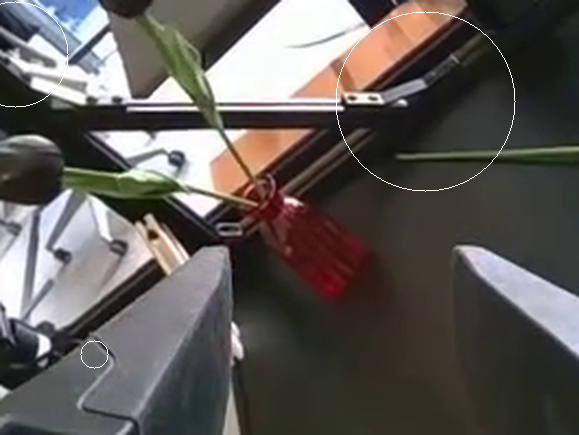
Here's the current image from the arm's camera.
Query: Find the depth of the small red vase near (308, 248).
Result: 58.3 cm
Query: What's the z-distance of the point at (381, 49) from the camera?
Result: 74.6 cm
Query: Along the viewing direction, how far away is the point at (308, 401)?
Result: 55.9 cm
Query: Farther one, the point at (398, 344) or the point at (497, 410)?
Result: The point at (398, 344)
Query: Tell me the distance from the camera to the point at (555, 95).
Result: 56.4 cm
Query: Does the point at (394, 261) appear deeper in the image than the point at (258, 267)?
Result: No
